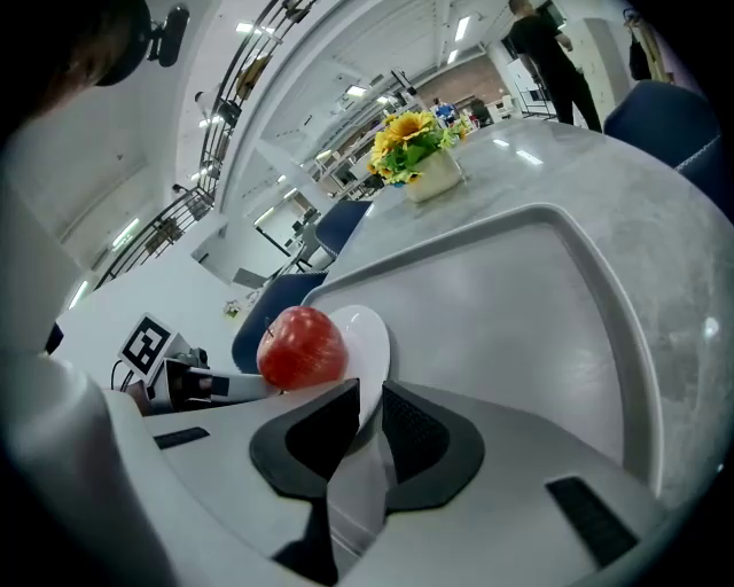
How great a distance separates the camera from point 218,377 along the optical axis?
0.136 metres

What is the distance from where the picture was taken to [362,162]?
2.047 metres

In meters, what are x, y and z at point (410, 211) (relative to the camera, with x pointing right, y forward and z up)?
(0.090, 0.348, 0.184)

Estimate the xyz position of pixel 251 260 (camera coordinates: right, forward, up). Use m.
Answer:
(-3.164, 4.146, 0.965)

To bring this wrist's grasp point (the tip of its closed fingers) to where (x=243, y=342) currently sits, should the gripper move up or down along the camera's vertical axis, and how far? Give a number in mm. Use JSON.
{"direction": "down", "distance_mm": 54}

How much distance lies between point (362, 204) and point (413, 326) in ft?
2.290

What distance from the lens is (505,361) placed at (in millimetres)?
85

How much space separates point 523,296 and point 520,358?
0.146ft

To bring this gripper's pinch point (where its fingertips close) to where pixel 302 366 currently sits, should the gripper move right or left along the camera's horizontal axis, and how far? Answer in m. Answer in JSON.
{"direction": "left", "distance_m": 0.046}

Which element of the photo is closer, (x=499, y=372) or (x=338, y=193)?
(x=499, y=372)

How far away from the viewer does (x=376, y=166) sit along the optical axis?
29.2 cm

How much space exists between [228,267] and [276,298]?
4638 millimetres

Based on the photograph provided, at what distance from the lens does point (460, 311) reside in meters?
0.128

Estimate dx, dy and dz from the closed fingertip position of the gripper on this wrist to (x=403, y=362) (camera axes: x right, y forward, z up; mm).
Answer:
(35, 29, -1)

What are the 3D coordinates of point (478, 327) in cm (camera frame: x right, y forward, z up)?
(7.8, 11.0, -2.2)

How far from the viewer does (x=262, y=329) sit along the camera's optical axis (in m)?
0.378

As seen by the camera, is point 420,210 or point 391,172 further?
point 420,210

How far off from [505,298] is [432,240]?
10.0 centimetres

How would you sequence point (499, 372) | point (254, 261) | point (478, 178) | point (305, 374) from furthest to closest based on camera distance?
point (254, 261)
point (478, 178)
point (305, 374)
point (499, 372)

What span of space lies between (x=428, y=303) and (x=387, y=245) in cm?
19.1

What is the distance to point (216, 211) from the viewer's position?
10.052ft

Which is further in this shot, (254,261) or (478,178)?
(254,261)

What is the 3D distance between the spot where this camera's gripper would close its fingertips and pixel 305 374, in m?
0.050

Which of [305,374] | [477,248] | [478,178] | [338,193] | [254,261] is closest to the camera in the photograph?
[305,374]

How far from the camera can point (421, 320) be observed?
0.149 m

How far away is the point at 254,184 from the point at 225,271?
86.44 inches

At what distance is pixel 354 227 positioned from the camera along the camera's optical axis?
61.5 cm
